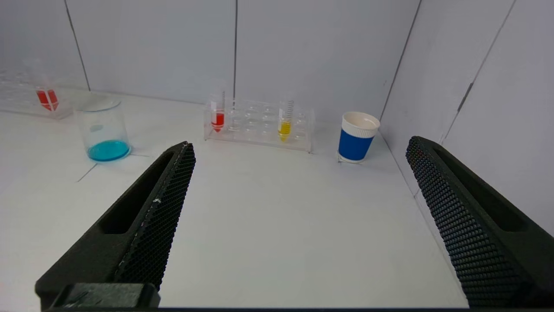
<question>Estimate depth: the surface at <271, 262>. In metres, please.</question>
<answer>It's roughly 0.386 metres from the lens.</answer>
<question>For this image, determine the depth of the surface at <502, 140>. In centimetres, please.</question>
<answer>Around 34.2 centimetres.</answer>
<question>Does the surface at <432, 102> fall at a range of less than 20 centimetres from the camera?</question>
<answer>No.</answer>
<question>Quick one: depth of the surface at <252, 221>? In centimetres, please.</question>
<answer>44.3 centimetres from the camera.</answer>
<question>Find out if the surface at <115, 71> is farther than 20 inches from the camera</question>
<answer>Yes.</answer>
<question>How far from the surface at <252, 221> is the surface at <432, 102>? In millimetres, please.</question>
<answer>I get 387 millimetres.</answer>
